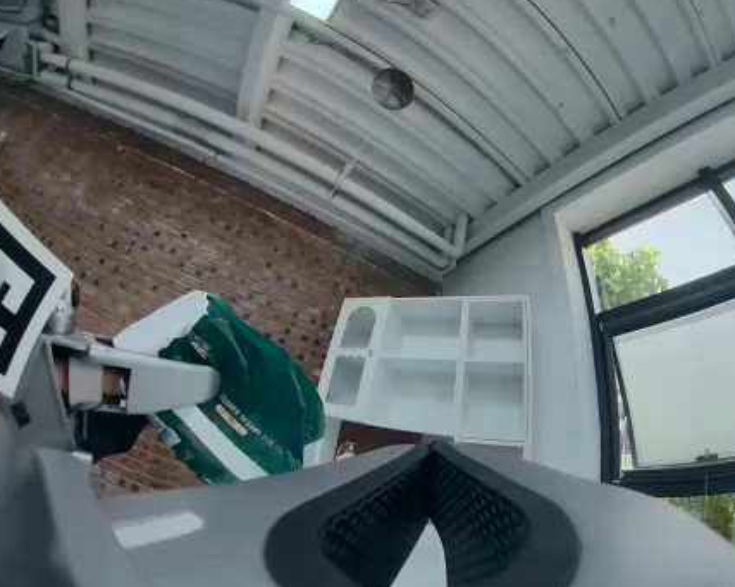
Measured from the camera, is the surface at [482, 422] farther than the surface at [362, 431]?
Nope
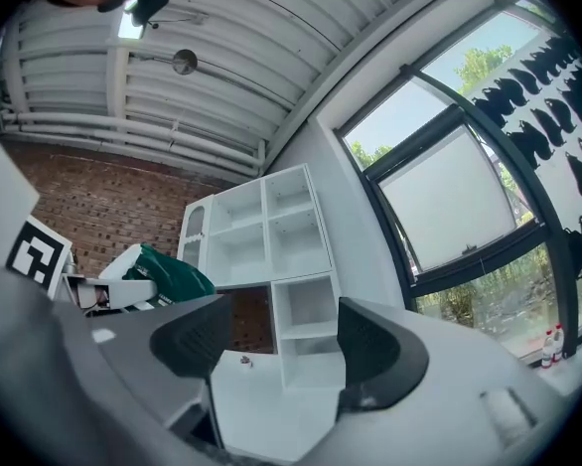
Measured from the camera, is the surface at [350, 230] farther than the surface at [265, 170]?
Nope
